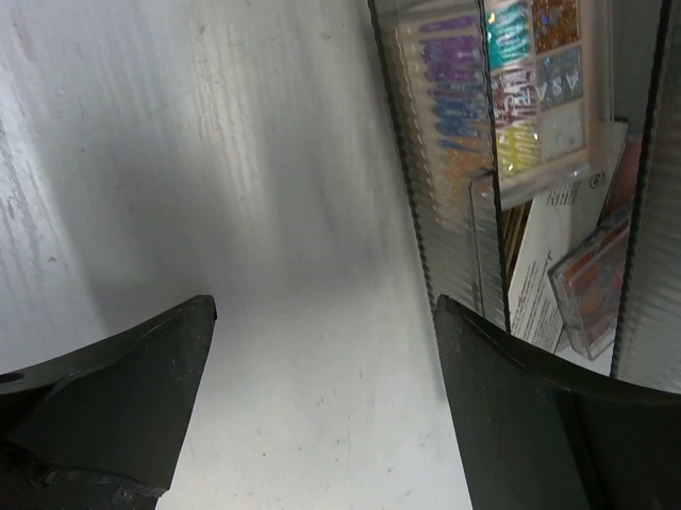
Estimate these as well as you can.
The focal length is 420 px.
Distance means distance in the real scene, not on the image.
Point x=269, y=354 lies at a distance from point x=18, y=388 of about 108 millimetres.
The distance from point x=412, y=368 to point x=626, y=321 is 97 millimetres.
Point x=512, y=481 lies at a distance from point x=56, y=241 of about 137 millimetres.
